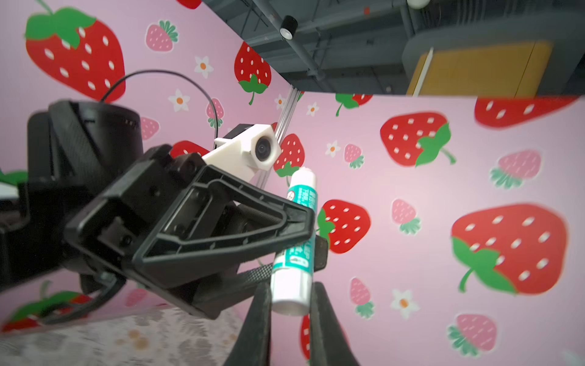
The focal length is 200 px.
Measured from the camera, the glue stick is 84 mm away.
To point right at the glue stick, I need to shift 0 mm to the right and 16 mm up.
